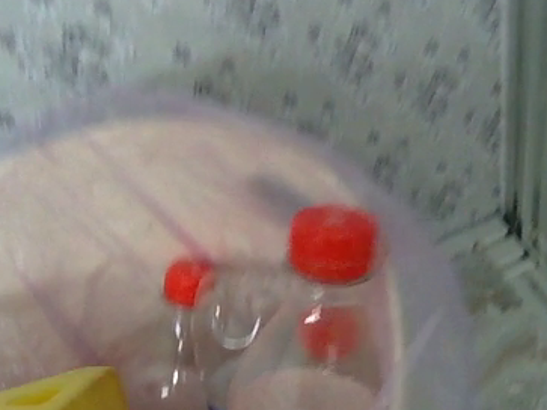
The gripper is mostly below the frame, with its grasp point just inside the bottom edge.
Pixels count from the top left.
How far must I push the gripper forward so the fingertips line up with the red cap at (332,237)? 9.8 cm in the pointing direction.
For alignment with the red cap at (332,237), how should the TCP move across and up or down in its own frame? The gripper should go 0.6 cm to the left and 3.2 cm down.
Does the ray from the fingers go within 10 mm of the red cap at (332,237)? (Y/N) N
